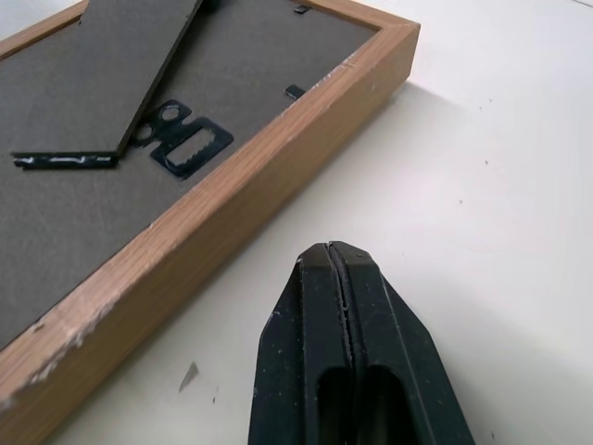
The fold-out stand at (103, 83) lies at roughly 13.2 centimetres from the camera.
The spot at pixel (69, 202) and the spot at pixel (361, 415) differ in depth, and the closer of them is the spot at pixel (361, 415).
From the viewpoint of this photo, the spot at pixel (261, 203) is 11.5 centimetres away.
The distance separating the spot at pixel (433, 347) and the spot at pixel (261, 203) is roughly 6.7 centimetres.
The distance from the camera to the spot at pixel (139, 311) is 9.2 centimetres.
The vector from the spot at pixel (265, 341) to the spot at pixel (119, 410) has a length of 5.8 centimetres.
